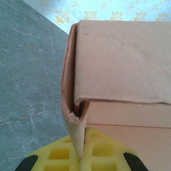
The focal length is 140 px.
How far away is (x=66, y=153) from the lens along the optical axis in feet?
0.214

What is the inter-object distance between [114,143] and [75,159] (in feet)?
0.065

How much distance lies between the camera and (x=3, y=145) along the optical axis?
180mm

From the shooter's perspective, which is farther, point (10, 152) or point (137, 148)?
point (10, 152)

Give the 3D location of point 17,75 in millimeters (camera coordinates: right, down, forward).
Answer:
(-123, -18, 248)

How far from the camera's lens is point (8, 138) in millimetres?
189

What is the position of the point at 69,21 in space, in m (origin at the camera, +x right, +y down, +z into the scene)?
(-0.053, -0.212, 0.462)

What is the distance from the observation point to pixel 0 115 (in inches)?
7.66

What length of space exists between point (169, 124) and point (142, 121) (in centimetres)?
2.3

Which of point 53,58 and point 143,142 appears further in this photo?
point 53,58

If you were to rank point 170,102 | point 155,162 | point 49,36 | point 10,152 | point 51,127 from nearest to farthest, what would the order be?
point 170,102, point 155,162, point 10,152, point 51,127, point 49,36

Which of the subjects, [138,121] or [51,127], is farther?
[51,127]

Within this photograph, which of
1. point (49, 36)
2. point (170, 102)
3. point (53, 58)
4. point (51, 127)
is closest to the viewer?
point (170, 102)

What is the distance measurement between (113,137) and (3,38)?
26.3 centimetres

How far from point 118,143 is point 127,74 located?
36mm

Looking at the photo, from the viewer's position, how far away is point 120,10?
470 mm

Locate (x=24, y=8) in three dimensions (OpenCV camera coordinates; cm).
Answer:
(-16.0, -20.2, 35.7)

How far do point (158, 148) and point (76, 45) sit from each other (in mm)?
116

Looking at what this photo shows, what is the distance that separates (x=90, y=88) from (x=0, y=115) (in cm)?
19.8

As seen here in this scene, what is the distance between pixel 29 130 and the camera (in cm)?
22.1

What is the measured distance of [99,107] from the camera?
105 millimetres

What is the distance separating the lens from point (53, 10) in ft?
1.364

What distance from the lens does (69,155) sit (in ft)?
0.214
